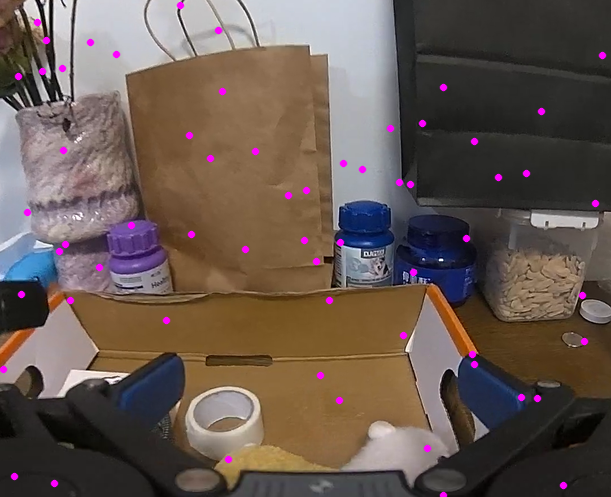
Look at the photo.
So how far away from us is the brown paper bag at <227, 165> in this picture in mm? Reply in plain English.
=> The brown paper bag at <227, 165> sits about 391 millimeters away.
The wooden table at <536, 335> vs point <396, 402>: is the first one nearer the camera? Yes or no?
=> No
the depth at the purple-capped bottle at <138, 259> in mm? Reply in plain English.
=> Estimated at 390 millimeters.
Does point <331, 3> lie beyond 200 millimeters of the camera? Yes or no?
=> Yes
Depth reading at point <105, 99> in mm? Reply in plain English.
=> Approximately 377 millimeters.
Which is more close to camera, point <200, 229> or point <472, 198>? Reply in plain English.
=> That would be point <472, 198>.
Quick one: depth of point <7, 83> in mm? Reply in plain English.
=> I'd say 340 millimeters.
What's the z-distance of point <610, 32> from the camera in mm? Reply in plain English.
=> Depth: 263 millimeters.
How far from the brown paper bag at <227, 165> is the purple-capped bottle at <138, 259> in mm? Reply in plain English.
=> My estimate is 127 millimeters.
